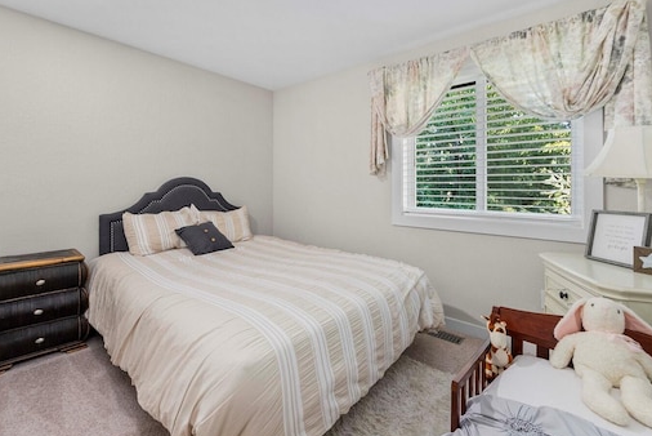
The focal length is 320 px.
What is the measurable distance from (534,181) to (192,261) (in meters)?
2.70

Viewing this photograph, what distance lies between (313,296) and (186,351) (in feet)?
2.29

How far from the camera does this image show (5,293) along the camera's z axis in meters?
1.93

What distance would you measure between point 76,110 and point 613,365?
3593mm

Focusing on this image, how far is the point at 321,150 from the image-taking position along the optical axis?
3699mm

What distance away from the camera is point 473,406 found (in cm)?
105

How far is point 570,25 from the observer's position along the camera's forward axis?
222cm

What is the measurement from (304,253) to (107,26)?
97.3 inches

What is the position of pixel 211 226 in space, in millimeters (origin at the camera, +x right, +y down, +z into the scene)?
(-1114, 80, 3041)

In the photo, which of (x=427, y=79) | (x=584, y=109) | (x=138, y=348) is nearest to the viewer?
(x=138, y=348)

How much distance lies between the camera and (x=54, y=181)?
244 cm

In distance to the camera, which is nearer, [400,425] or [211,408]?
[211,408]

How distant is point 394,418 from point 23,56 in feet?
11.6

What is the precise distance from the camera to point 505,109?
262 centimetres

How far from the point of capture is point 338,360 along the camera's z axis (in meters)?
1.54

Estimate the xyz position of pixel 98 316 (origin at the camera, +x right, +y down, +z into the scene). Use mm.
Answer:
(-1632, 703, 2208)

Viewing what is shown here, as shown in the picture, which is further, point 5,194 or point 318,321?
point 5,194

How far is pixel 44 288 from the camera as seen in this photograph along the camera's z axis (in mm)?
2085

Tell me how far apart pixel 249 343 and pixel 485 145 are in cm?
243

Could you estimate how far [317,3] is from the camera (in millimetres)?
2243

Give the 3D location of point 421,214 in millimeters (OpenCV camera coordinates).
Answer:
(871, -32, 3060)

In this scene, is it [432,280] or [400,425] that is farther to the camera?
[432,280]

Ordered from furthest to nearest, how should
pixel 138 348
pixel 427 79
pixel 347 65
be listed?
pixel 347 65 > pixel 427 79 > pixel 138 348
